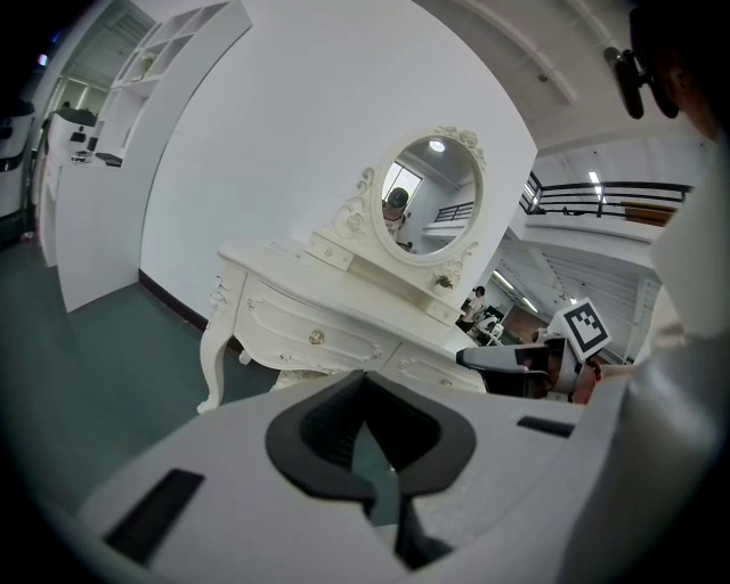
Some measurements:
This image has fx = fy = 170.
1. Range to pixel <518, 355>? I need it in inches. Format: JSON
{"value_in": 6.0}
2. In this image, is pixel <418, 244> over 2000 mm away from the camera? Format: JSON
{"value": false}
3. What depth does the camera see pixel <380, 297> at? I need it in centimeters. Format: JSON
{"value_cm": 57.7}
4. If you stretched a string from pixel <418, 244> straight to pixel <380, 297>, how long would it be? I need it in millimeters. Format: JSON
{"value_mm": 358}
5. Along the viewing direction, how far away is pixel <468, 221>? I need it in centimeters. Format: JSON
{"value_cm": 74.0}
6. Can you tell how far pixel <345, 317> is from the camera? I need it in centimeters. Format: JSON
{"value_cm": 36.3}
